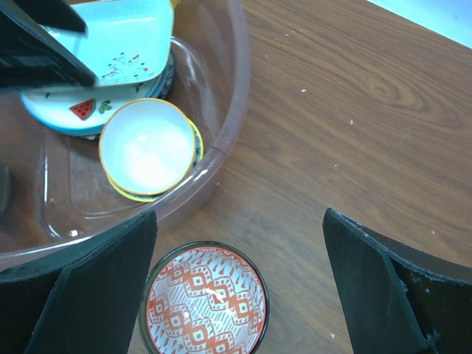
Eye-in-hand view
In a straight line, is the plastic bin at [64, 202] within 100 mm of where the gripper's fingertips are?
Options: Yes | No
No
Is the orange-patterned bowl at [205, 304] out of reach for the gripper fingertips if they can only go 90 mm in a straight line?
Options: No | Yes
Yes
